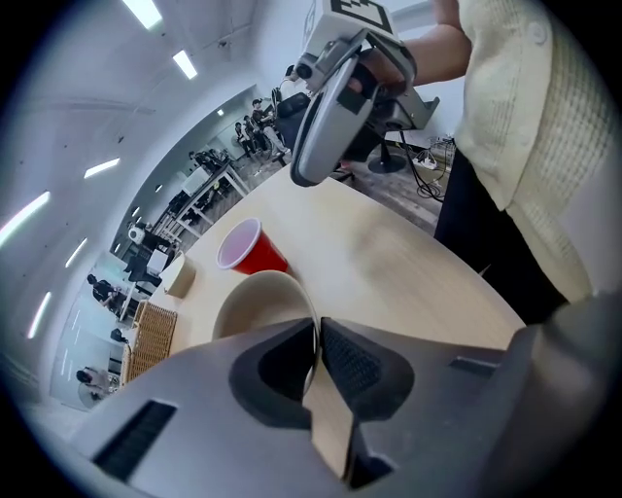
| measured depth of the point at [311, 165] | 9.5 cm |
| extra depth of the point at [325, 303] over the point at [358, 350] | 8.9 cm |
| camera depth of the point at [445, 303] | 9.8 cm |
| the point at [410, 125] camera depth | 10.8 cm |
